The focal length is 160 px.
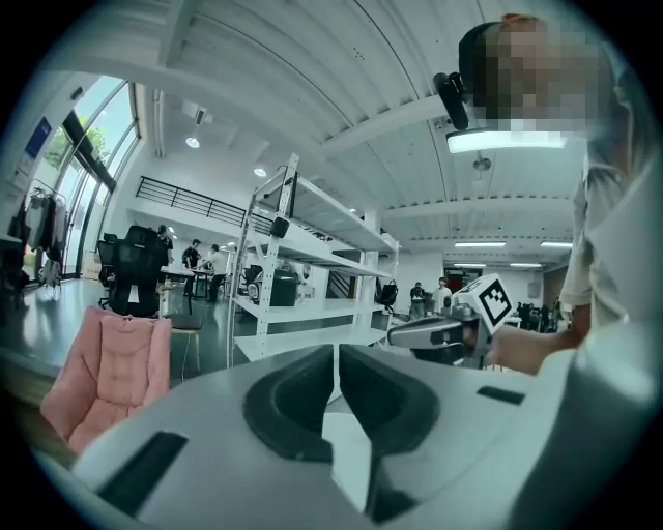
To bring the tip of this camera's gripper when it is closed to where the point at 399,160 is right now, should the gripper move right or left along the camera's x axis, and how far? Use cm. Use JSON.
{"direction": "right", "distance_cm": 87.5}

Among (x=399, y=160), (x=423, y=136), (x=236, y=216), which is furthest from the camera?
(x=236, y=216)

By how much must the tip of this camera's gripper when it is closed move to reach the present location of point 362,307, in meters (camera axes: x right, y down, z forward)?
(0.281, 0.383, 1.380)

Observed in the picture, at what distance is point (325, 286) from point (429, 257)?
3.703m

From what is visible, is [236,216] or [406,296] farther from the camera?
[236,216]

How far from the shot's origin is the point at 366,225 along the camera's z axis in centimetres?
154.5

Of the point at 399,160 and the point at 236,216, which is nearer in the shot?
the point at 399,160

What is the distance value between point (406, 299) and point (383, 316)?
1.011m

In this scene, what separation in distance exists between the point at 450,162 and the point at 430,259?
160.84 inches

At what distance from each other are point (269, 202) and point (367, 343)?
5.649 ft

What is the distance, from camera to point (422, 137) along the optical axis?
1295 millimetres

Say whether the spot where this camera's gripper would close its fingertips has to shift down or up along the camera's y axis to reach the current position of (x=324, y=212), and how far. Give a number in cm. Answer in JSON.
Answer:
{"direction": "up", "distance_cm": 50.9}

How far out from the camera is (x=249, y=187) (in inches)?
239.01

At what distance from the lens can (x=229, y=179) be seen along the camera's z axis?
5.407m

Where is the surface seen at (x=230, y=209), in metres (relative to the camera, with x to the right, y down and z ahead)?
(-4.328, -2.305, 5.739)

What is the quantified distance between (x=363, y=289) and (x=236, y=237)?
238.99 inches

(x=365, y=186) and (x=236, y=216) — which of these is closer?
(x=365, y=186)

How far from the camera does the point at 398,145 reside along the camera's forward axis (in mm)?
1508

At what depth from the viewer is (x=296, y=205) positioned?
4.166 ft

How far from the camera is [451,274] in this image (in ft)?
17.913

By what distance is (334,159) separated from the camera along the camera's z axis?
6.242 feet

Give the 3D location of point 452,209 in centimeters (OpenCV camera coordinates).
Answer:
(210.6, -95.9, 227.9)

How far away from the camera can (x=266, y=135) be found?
128.7 centimetres

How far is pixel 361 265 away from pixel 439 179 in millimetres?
1861

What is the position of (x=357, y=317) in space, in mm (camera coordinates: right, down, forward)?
(437, 928, 2600)

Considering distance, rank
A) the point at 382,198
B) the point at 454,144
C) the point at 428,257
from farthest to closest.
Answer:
the point at 428,257 > the point at 382,198 > the point at 454,144

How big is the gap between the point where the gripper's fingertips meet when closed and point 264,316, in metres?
0.769
